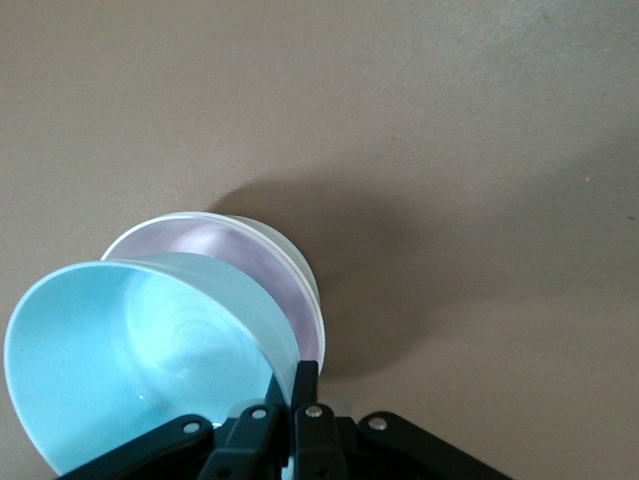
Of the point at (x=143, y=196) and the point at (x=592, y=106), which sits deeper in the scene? The point at (x=143, y=196).
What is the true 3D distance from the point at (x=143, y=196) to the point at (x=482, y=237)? About 0.192 m.
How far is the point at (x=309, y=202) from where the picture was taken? About 0.210 m.
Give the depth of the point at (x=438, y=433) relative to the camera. About 0.228 m.
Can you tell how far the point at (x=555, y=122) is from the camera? About 0.177 m.
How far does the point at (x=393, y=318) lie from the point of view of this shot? About 0.218 m.
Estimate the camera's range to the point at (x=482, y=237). About 0.197 m.
